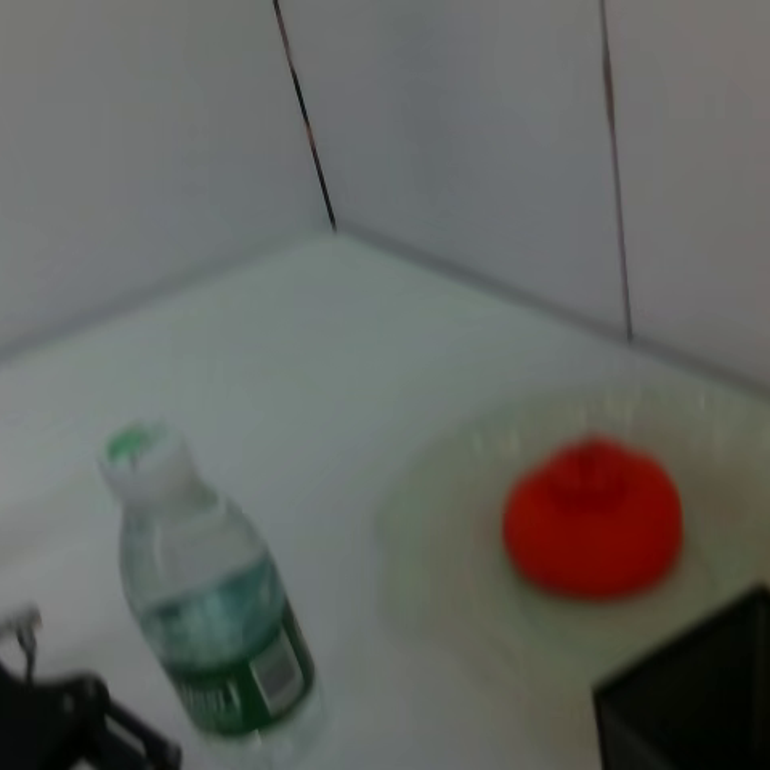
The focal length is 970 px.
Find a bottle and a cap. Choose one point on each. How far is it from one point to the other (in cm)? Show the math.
Bottle: at (204, 592), depth: about 36.8 cm
Cap: at (146, 466), depth: about 35.2 cm
Gap across the image: about 5.3 cm
Depth gap = 36.8 - 35.2 = 1.6 cm
Straight-line distance = sqrt(gap across the image^2 + depth gap^2) = sqrt(5.3^2 + 1.6^2) = 5.5 cm
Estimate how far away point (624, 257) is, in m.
0.64
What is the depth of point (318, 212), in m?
0.96
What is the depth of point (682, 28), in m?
0.51
